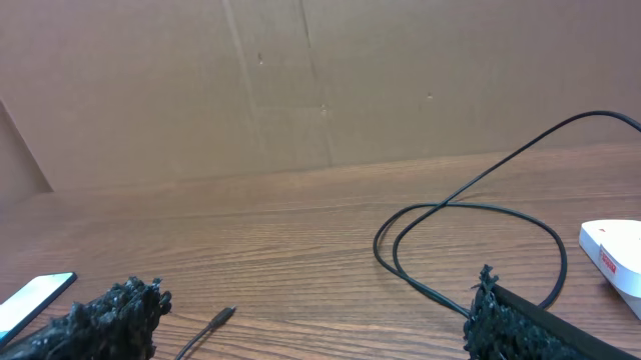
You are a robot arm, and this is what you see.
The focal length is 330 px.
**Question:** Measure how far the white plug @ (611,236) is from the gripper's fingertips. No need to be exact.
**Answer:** 14in.

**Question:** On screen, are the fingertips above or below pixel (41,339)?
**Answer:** Above.

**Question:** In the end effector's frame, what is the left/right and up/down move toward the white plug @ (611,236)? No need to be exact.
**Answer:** Right by 11in / down by 4in.

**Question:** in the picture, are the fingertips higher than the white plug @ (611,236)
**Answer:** No.

